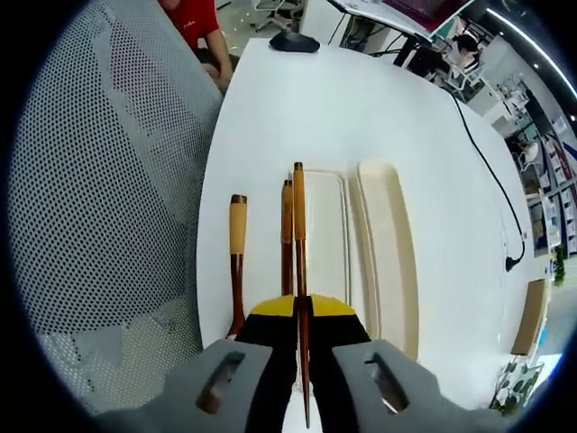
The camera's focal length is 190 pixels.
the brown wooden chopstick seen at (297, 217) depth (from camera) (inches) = 5.4
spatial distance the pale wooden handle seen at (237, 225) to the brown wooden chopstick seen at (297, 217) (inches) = 2.4
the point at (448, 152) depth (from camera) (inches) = 10.6
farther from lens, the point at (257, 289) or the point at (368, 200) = point at (368, 200)
